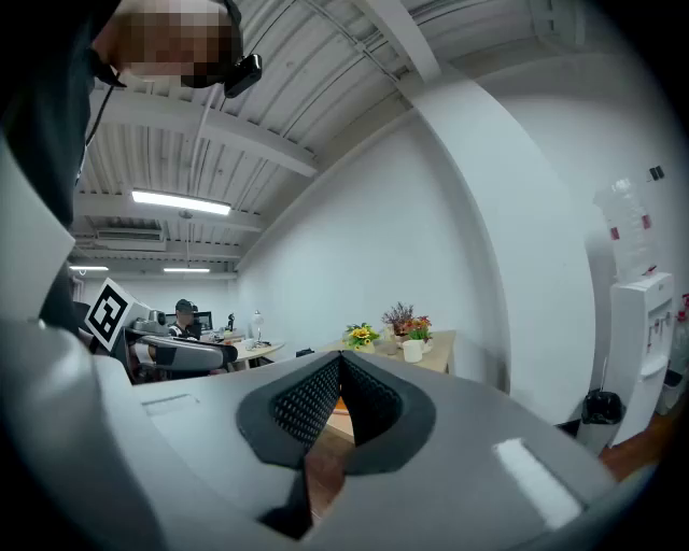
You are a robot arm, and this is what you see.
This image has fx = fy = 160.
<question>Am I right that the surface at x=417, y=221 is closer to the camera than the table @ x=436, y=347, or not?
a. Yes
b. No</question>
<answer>b. No</answer>
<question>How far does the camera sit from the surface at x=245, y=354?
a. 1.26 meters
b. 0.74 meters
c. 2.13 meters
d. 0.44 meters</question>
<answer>a. 1.26 meters</answer>
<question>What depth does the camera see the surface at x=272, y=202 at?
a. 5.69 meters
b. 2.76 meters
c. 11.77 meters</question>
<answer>b. 2.76 meters</answer>
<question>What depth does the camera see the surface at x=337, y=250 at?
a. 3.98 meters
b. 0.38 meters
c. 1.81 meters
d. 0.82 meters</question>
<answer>c. 1.81 meters</answer>
